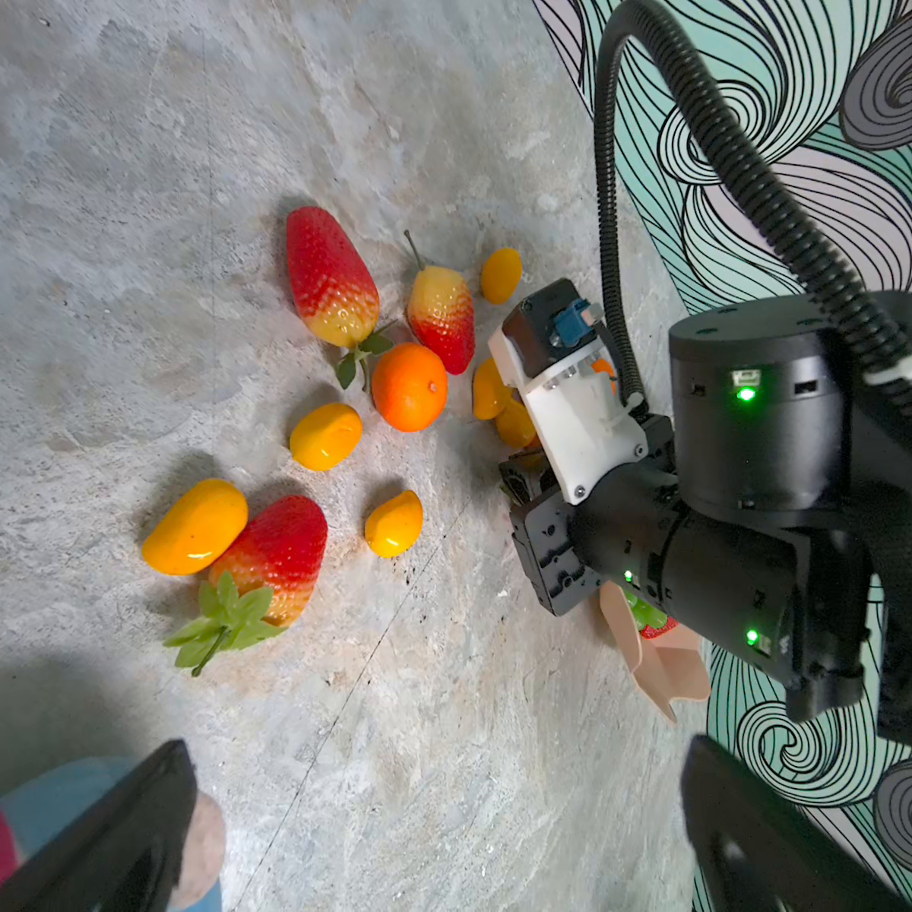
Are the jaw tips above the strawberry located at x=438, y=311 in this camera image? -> No.
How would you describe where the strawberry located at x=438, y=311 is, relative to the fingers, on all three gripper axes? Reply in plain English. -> Shift 0.1 cm to the left, 3.2 cm up and 22.1 cm forward.
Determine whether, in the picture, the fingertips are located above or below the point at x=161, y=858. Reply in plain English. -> The fingertips appear above the point at x=161, y=858 in the picture.
